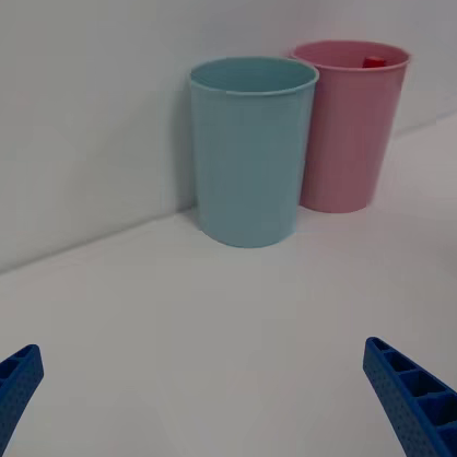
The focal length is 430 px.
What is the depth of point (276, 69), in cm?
59.3
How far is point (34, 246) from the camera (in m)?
0.59
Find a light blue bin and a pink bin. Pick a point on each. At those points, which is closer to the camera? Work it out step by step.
Light blue bin: at (250, 150), depth ≈ 51.6 cm
Pink bin: at (350, 124), depth ≈ 58.1 cm
Compare the depths: 51.6 < 58.1
Answer: light blue bin
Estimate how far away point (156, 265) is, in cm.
58.0
